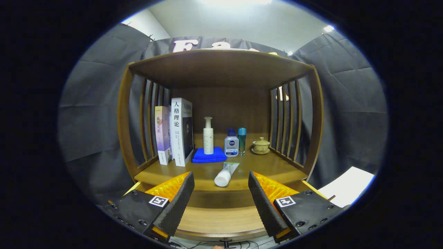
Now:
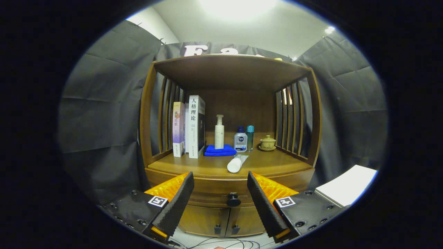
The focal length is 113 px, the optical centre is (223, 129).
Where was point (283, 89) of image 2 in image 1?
[279, 87]
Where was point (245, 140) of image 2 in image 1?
[237, 144]
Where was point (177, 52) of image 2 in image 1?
[165, 47]
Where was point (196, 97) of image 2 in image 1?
[179, 99]
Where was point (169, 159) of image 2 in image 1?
[156, 167]
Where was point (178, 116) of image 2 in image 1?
[160, 122]
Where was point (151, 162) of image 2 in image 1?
[137, 172]
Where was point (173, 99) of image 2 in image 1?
[156, 101]
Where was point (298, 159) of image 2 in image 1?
[293, 166]
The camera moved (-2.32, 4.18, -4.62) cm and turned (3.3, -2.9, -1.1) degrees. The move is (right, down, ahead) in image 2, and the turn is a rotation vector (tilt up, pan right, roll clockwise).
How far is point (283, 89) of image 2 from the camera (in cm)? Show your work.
In image 1: (279, 87)
Lens distortion: too large to triangulate
Depth ≈ 49.5 cm
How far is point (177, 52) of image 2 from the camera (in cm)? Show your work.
In image 1: (165, 47)
Lens distortion: too large to triangulate
Depth ≈ 78.7 cm
